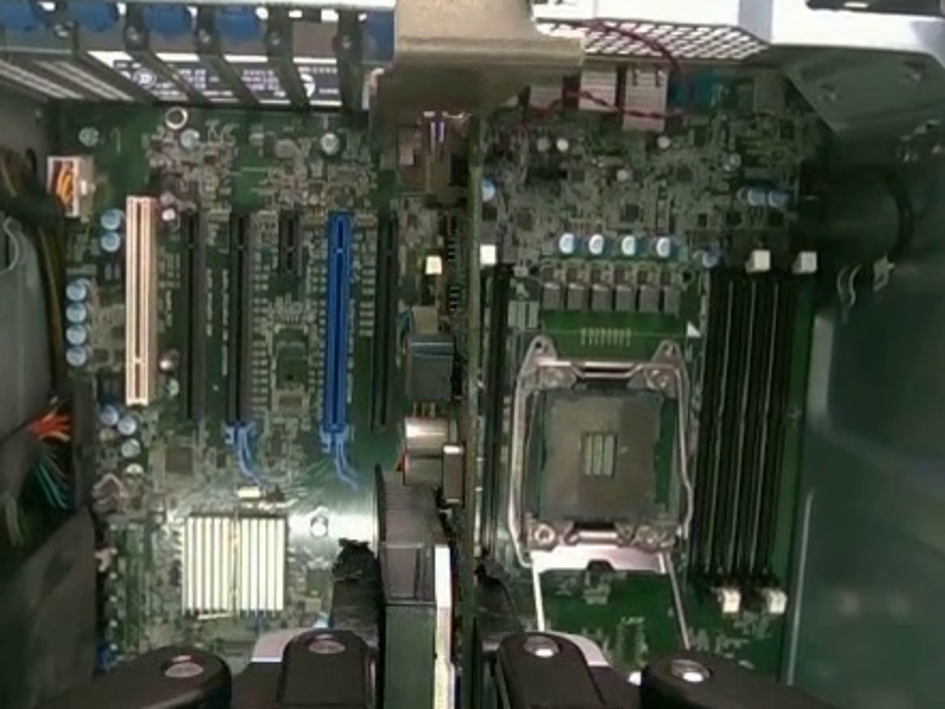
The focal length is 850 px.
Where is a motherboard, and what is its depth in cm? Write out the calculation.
Location: (277, 350)
Opposite edges: (67, 362), (802, 371)
Size in pixels = √((802 − 67)² + (371 − 362)²) = 735 px
Actual size ≈ 31.5 cm
Distance from the camera = focal length × actual size ÷ size in pixels = 850 × 31.5 ÷ 735 = 36.4 cm
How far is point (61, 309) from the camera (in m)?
0.353
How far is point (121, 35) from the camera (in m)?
0.241
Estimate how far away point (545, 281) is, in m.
0.360
